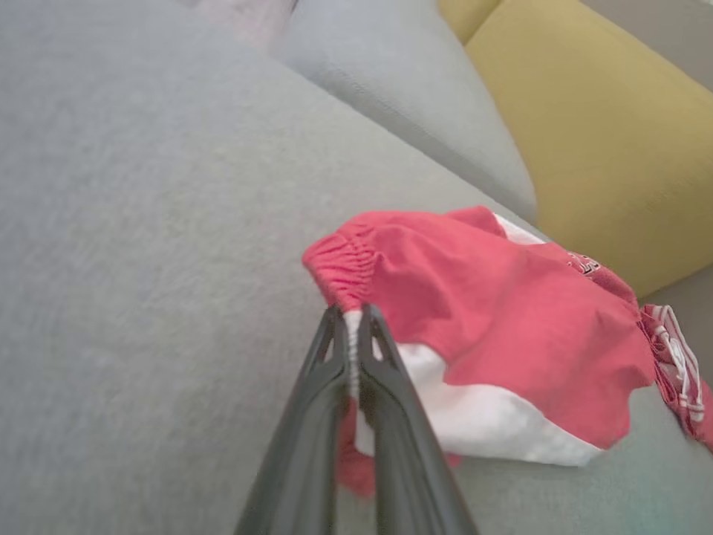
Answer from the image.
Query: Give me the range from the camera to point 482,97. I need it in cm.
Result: It's about 90.5 cm away.
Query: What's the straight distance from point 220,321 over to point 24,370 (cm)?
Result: About 6.7 cm, straight-line.
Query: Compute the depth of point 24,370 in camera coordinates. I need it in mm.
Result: The camera is 110 mm from point 24,370.
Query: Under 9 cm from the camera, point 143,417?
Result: Nope
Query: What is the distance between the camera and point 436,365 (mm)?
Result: Around 143 mm.
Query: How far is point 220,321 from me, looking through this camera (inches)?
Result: I'd estimate 6.1 in.
